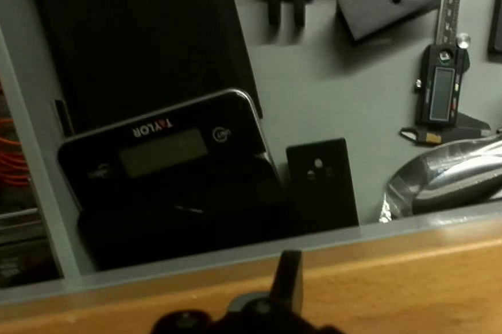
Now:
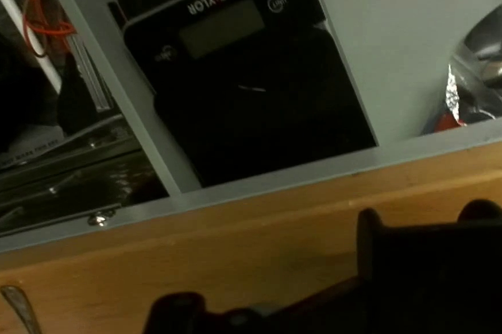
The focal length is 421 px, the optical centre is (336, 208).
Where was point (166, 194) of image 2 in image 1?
[60, 279]
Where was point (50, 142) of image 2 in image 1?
out of view
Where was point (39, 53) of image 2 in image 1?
out of view
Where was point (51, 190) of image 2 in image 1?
out of view
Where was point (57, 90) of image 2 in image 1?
out of view
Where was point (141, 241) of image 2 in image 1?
[27, 317]
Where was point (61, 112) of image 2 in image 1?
out of view
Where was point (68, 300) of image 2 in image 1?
out of view
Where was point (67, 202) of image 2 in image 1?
out of view
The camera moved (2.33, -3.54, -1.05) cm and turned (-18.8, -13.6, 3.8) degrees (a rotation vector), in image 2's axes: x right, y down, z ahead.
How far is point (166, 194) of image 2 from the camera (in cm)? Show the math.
Same point in image 1: (60, 279)
Lens distortion: small
With the camera's turn undone = (60, 279) rotated by (18.8, 13.6, -3.8) degrees = (187, 152)
Parallax in y = 152 - 194 = -42 px
Pixels from centre = 152 - 208 = -56 px
Depth = (focal length * move down - pixels from centre * move ahead) / parallax = (421 * (-3.54) - (-56) * (-1.05)) / (-42) = (-1490.34 - 58.8) / (-42) = -1549.14 / (-42) = 36.9 cm
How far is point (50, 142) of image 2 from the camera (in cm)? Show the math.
Same point in image 1: out of view, so can't triangulate
Depth by eye: about 136.3 cm
